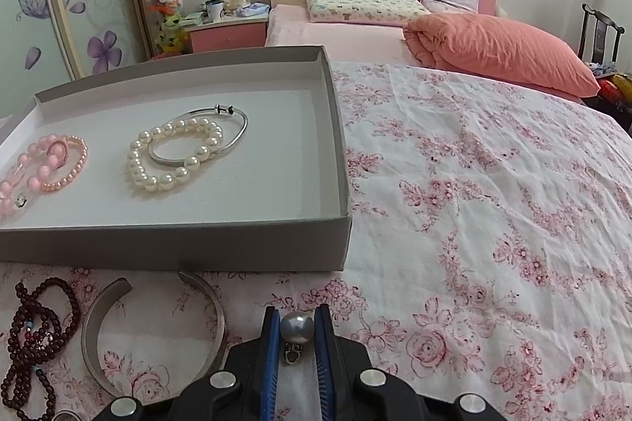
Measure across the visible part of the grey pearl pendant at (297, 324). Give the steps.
Actual span ≈ 1.3 cm
Opposite edges: (297, 311), (297, 344)
Span in pixels = 344 - 311 = 33 px
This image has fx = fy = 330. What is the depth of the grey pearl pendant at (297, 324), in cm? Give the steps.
Depth = focal length * actual span / span in pixels = 330 * 1.3 / 33 = 13.0 cm
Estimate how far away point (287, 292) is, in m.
0.14
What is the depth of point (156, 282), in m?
0.14
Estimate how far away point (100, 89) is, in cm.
26.5
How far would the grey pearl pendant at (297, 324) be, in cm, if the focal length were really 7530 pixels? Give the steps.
Depth = focal length * actual span / span in pixels = 7530 * 1.3 / 33 = 296.6 cm
